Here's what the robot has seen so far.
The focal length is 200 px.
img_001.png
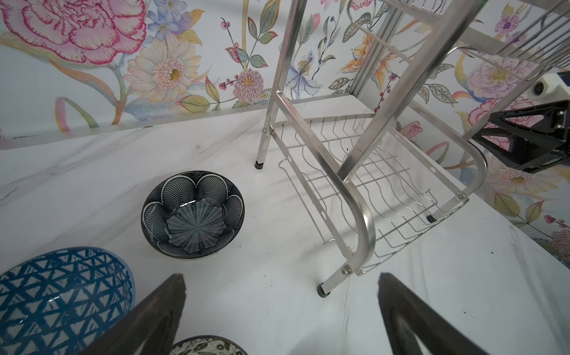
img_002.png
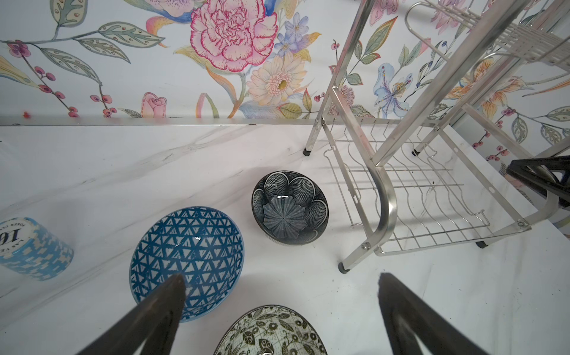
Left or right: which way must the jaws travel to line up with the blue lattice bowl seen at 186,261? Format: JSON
{"answer": "left"}
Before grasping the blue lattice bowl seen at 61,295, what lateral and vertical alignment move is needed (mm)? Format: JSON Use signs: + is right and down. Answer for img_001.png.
{"right_mm": -215, "down_mm": 102}
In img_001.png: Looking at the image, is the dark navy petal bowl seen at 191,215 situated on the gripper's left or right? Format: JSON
{"answer": "left"}
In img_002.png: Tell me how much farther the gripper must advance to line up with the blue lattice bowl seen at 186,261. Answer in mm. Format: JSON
{"answer_mm": 126}
